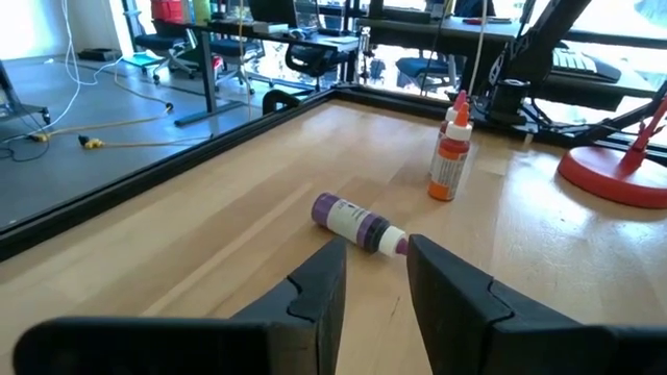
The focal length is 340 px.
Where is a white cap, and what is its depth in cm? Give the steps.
Position in the image: (394, 234)
Edges: (384, 253), (400, 229)
Size in pixels = √((400 − 384)² + (253 − 229)²) = 29 px
Physical size ≈ 2.6 cm
Distance = focal length × physical size ÷ size in pixels = 340 × 2.6 ÷ 29 = 30.5 cm
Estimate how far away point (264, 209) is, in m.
0.384
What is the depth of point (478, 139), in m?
0.634
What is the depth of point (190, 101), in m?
3.331
